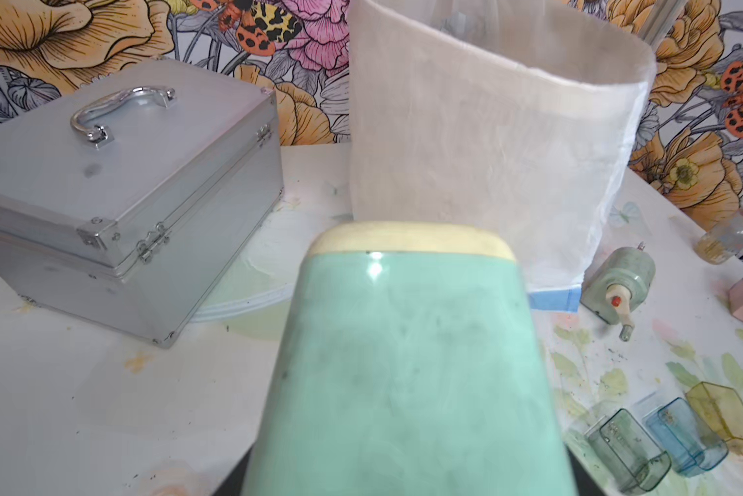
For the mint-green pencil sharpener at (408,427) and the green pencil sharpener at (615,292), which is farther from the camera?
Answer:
green pencil sharpener
